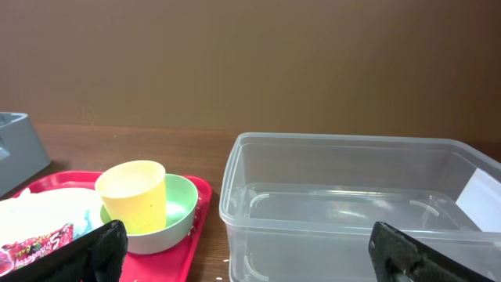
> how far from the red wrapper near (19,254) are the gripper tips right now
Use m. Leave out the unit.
0.316
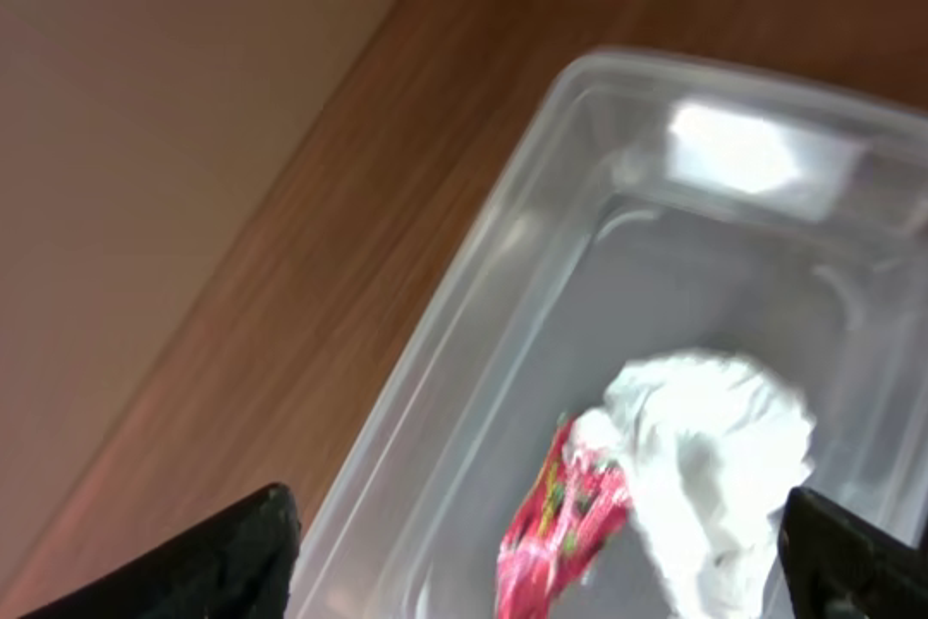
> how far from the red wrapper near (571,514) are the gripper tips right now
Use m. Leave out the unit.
0.183
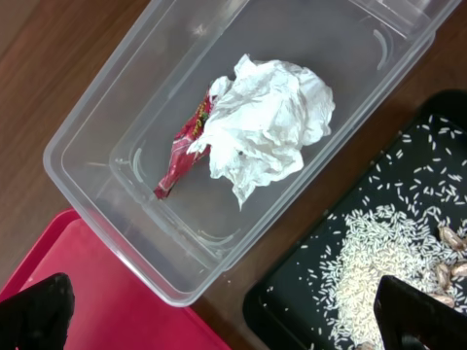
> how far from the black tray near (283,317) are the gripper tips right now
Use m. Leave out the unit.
0.250
